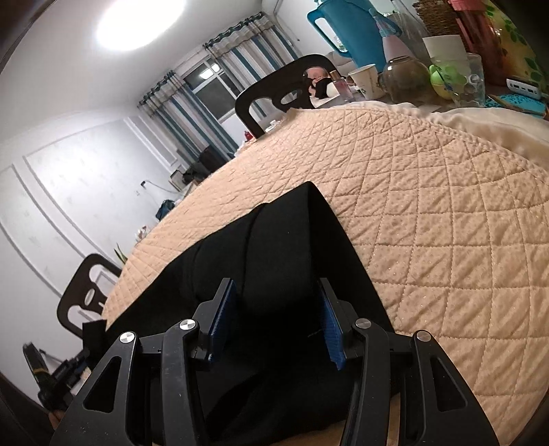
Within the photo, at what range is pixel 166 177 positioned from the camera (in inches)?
123.28

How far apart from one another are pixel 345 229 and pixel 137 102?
4962mm

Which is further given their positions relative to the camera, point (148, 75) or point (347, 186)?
point (148, 75)

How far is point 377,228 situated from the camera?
0.15 metres

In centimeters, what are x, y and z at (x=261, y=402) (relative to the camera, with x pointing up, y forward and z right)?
(-10.9, 10.1, -0.7)

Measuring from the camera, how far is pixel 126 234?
185.3 centimetres

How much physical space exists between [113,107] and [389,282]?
4.33m

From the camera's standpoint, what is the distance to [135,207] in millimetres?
2170

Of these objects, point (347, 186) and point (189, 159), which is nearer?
point (347, 186)

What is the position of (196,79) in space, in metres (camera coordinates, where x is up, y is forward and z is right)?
(3.047, 3.278, -1.554)

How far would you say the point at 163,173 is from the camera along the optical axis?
10.262 ft

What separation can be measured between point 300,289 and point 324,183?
16.4cm

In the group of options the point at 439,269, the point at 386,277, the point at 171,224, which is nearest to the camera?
the point at 439,269

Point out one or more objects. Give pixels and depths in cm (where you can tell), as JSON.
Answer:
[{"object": "pants", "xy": [292, 233]}, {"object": "glass jar", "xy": [401, 79]}, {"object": "paper cup", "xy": [365, 80], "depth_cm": 34.1}, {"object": "blue jug", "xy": [343, 31]}]

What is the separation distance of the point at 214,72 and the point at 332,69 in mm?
3980

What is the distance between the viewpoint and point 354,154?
0.804ft

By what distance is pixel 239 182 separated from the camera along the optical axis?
0.45 m

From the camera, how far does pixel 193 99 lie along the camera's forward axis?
11.175 feet
